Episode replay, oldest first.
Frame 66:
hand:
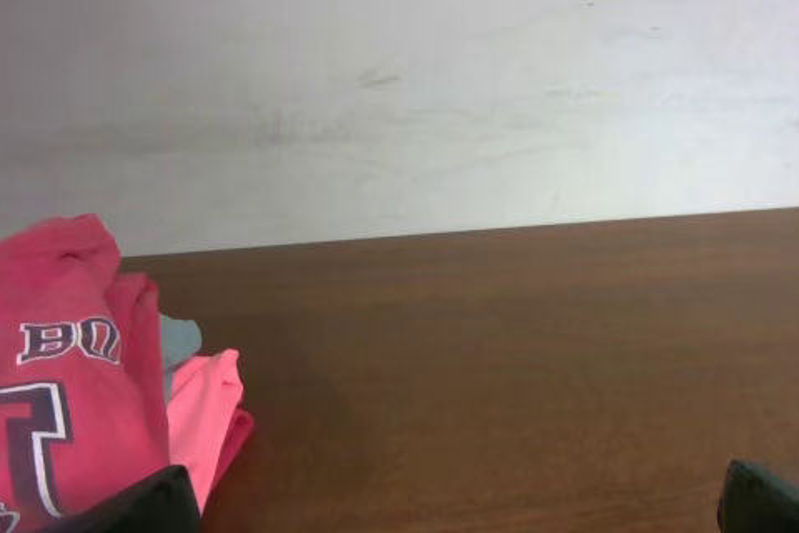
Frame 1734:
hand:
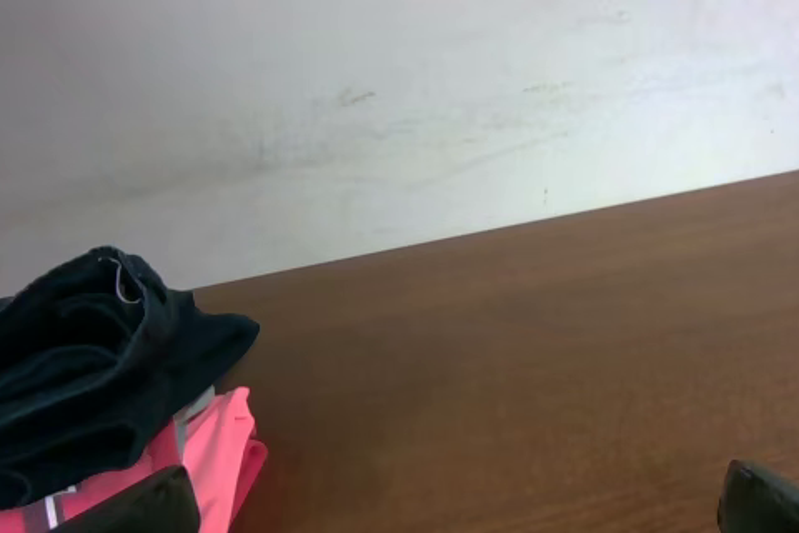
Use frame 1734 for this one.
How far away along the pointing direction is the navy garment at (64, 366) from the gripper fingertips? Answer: Approx. 4.5 in
